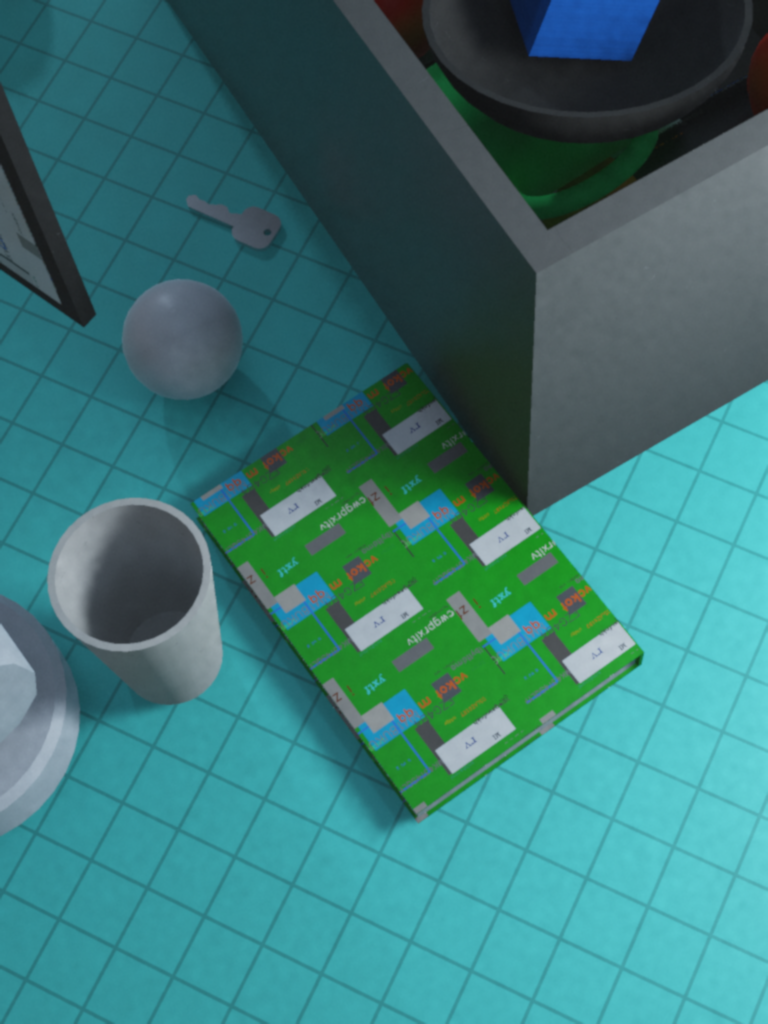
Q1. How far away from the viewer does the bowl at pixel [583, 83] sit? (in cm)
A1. around 74.9 cm

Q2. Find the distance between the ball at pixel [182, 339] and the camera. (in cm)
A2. around 81.4 cm

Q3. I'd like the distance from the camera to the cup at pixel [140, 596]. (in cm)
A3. around 79.5 cm

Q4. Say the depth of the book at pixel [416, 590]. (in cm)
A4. around 79.6 cm

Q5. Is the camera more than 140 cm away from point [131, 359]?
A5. nope

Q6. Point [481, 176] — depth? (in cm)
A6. around 64.2 cm

